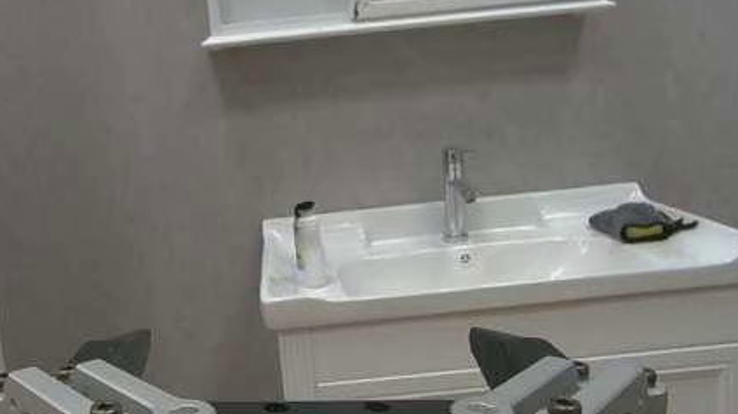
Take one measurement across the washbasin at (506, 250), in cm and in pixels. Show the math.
Real size ≈ 78.3 cm
Edges: (261, 275), (733, 228)
Size in the image = √((733 − 261)² + (275 − 228)²) = 474 px
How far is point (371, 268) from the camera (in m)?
1.335
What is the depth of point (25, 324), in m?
1.488
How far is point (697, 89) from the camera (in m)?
1.422
